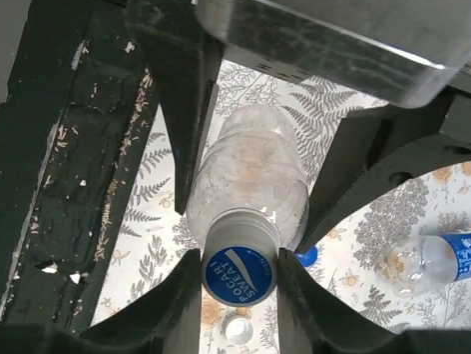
Operator: Imagine walking toward the camera from a point far beyond both objects along its line of sight. Which would you reach first, the white cap at (241, 240) or the bottle at (421, 263)?
Robot: the bottle
Operator: To centre the bottle at (421, 263) in the photo, should the camera be panned right or left?
Robot: right
Operator: Suppose the lens faces north horizontally: is the bottle at (421, 263) more to the east or west of the image centre?
Robot: east
